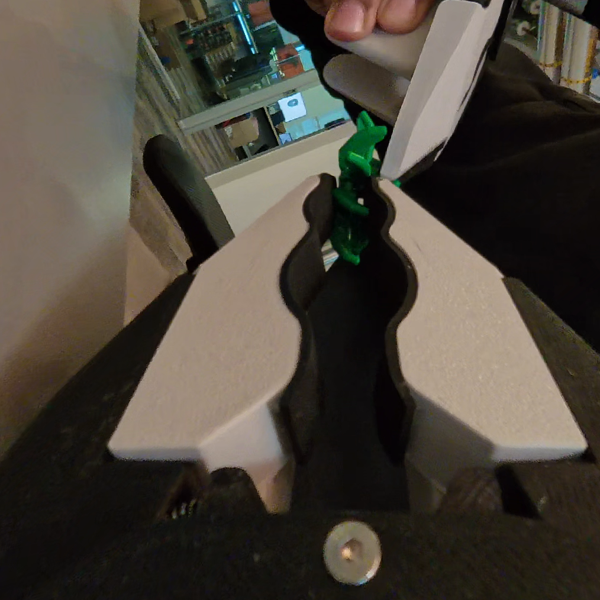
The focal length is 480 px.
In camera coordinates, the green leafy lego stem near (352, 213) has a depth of 5 in.
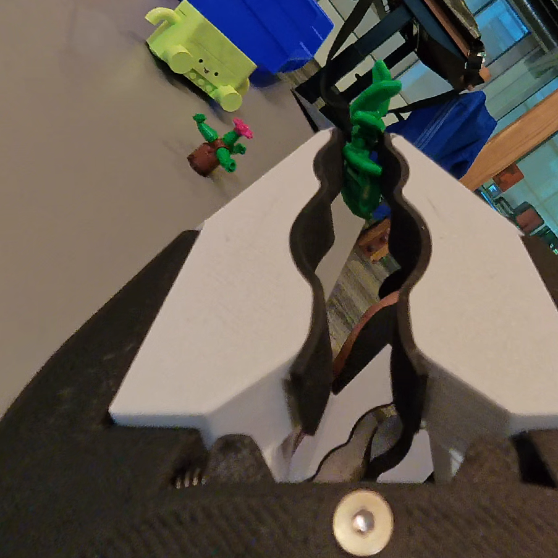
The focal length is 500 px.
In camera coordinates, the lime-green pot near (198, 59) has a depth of 13 in.
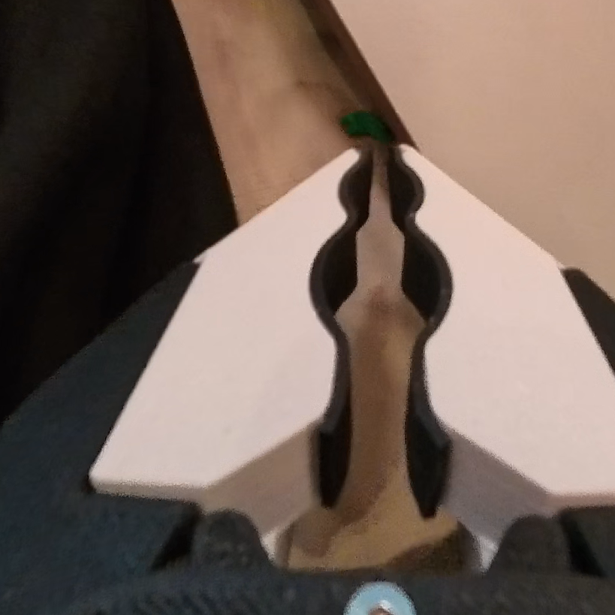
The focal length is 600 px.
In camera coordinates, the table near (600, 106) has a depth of 6 in.
